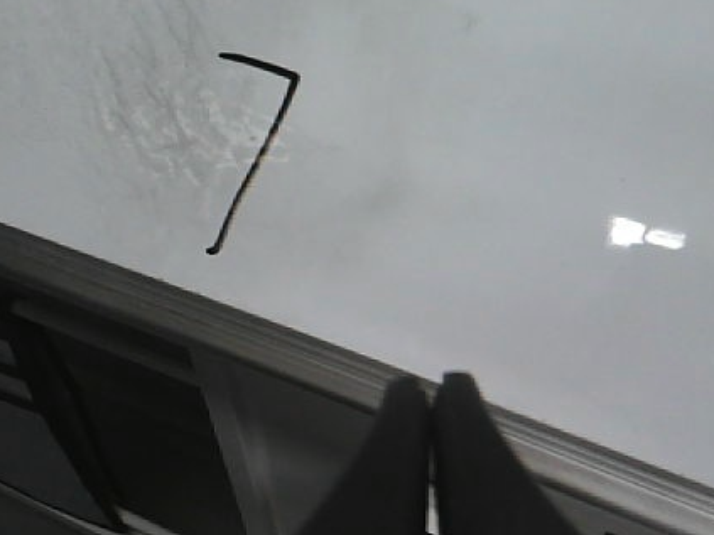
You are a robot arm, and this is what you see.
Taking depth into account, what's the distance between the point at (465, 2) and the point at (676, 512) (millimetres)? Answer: The real-world distance between the point at (465, 2) and the point at (676, 512) is approximately 191 millimetres.
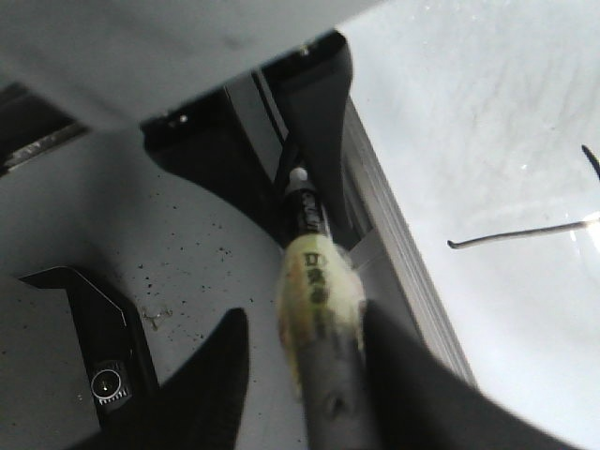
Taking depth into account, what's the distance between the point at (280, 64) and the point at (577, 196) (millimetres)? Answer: The real-world distance between the point at (280, 64) and the point at (577, 196) is approximately 176 millimetres.
